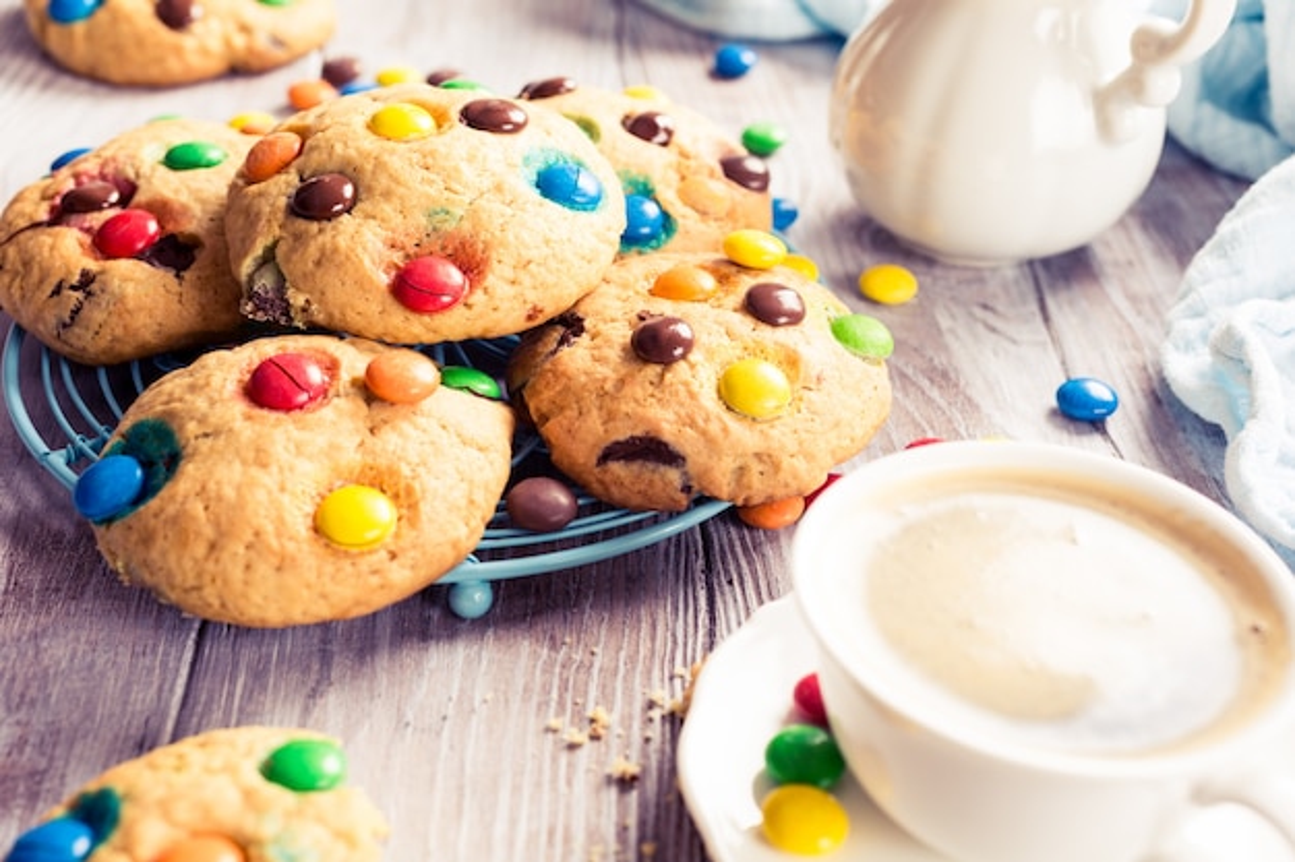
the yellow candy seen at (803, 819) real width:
1.3 cm
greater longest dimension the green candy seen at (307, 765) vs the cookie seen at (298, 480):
the cookie
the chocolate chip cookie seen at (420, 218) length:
7.2 cm
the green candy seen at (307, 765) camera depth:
31.5 cm
